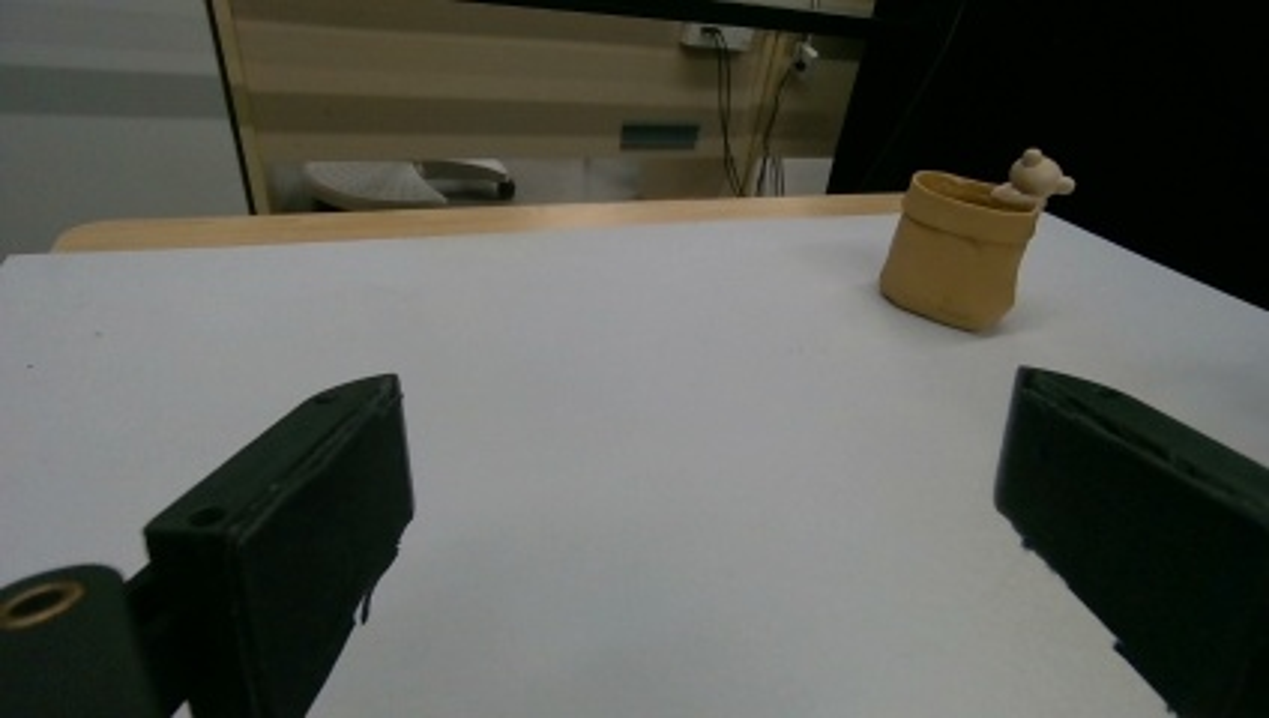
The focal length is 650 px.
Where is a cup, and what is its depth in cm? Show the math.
Location: (959, 252)
Edge pixels: (904, 194), (1023, 257)
Span in pixels = sqrt((1023 - 904)^2 + (257 - 194)^2) = 135 px
Physical span ≈ 7.7 cm
Depth = focal length * physical span / span in pixels = 650 * 7.7 / 135 = 37.1 cm
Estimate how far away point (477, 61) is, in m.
1.352
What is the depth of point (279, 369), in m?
0.289
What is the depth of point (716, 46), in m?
1.522
